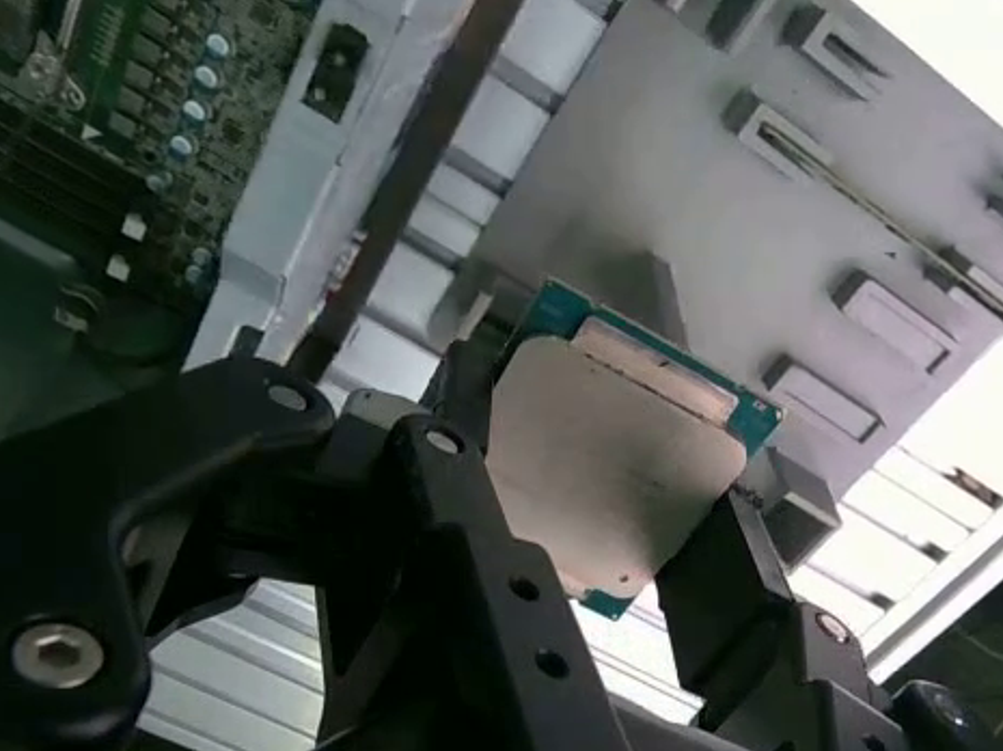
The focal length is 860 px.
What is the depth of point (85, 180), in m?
0.35
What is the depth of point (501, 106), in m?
0.34
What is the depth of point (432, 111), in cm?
33.1
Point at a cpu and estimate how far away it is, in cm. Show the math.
Pixel: (615, 467)
Opposite edges: (493, 392), (702, 518)
Size in the image = sqrt((702 - 493)**2 + (518 - 392)**2) = 244 px
Actual size ~ 4.3 cm
Depth = focal length * actual size / size in the image = 860 * 4.3 / 244 = 15.2 cm
